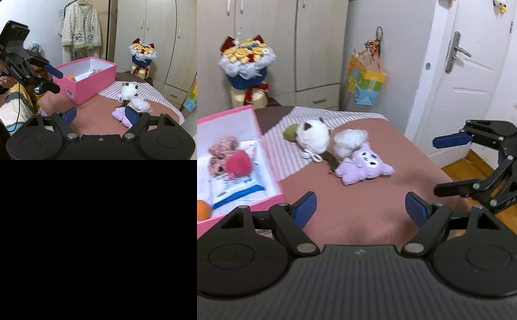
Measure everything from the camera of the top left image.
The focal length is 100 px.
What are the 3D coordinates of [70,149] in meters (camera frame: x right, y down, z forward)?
(-0.016, 0.038, 0.042)

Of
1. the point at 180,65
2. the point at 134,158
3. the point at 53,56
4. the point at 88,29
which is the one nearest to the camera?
the point at 134,158

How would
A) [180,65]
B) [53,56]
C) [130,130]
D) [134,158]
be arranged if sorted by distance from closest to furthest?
[134,158], [130,130], [180,65], [53,56]

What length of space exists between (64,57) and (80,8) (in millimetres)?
689

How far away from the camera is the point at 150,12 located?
2.396ft

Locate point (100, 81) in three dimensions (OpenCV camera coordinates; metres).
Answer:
(0.007, 0.008, 0.442)

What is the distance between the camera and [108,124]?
0.30 metres

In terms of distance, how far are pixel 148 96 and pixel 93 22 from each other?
1.16m

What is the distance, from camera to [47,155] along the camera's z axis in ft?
0.11

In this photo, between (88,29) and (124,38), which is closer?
(124,38)

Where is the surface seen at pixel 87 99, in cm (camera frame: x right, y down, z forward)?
(-4.9, 8.2, 40.7)

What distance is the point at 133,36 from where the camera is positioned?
0.97m

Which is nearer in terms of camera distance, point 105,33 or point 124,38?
point 124,38

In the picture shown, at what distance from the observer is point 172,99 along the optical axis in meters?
0.90

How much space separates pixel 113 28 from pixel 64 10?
907 millimetres

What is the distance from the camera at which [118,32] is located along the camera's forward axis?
1.06 meters

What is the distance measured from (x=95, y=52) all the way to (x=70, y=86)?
1.16m

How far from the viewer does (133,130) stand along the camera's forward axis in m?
0.06

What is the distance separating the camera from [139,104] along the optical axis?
32.8cm

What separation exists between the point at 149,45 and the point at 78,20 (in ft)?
2.83

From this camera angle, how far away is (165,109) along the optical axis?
36.1cm

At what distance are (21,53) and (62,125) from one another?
8.21 inches
